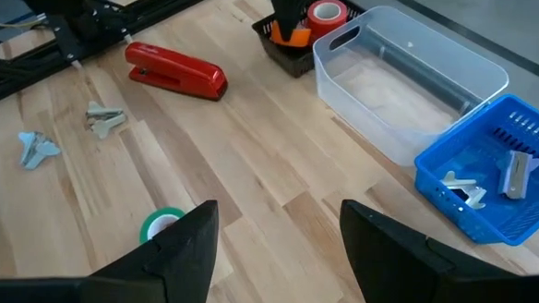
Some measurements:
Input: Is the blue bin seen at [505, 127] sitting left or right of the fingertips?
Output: right
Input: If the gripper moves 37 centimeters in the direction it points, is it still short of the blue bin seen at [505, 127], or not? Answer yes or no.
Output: no
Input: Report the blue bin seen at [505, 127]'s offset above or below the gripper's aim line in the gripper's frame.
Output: down by 3.3 centimeters
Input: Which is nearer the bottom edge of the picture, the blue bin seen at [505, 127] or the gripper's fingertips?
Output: the gripper's fingertips
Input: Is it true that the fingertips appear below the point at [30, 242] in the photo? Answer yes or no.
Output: no
